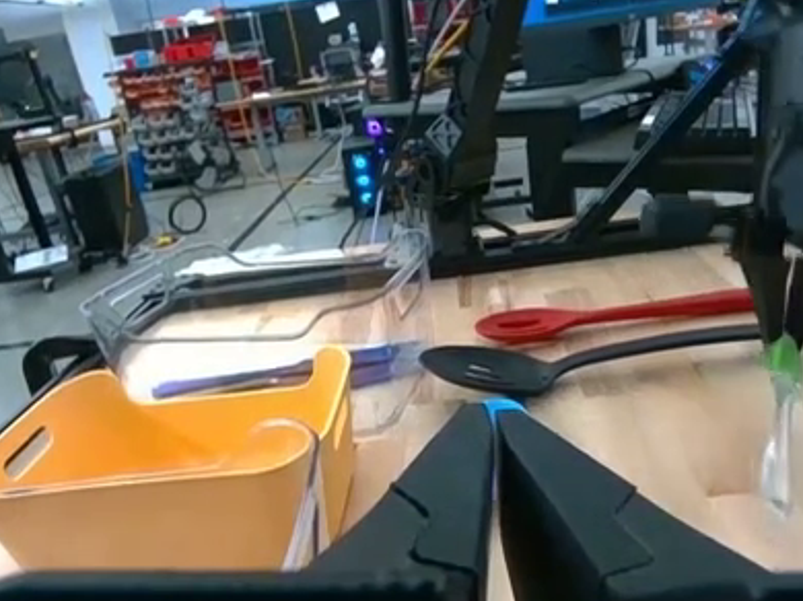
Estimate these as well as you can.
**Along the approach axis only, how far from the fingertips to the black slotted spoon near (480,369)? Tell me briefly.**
Estimated 369 millimetres.

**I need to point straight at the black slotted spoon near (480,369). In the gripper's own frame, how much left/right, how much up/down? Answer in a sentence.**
The gripper should go 27 millimetres right and 159 millimetres down.

